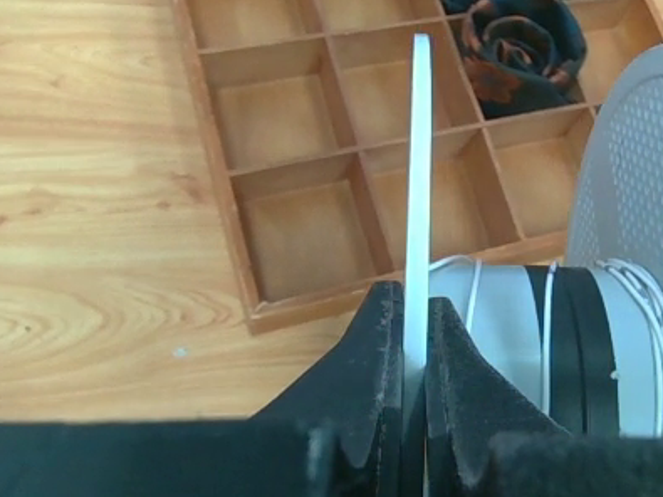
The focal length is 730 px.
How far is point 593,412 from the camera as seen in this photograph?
15.3 centimetres

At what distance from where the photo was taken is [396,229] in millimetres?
485

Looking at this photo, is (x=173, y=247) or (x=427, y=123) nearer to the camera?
(x=427, y=123)

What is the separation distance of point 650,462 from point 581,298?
0.14 m

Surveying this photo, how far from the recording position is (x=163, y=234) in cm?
47.0

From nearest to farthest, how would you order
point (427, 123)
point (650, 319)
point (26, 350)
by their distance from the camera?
1. point (427, 123)
2. point (650, 319)
3. point (26, 350)

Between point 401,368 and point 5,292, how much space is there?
39.9 centimetres

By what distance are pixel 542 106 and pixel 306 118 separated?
0.16 m

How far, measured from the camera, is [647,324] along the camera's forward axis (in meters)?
0.16

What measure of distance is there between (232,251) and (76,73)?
0.570 ft

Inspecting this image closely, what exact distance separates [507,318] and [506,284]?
0.44 inches

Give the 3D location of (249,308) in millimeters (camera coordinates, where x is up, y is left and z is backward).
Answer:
(-33, 44, -411)

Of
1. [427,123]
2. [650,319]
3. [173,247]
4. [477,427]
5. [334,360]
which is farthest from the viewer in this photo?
[173,247]

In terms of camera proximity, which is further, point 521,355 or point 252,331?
point 252,331

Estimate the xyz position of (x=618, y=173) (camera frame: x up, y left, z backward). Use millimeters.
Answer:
(20, -79, -190)

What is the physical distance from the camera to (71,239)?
1.517 ft

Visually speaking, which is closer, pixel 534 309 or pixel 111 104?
pixel 534 309

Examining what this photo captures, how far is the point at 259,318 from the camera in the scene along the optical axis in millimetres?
412

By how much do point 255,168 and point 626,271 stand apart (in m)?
0.30

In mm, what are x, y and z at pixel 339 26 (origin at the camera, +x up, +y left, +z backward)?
(164, -7, -530)

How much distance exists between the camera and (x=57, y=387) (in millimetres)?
434

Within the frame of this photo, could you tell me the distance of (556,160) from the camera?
516 millimetres

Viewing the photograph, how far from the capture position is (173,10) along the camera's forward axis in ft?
1.71
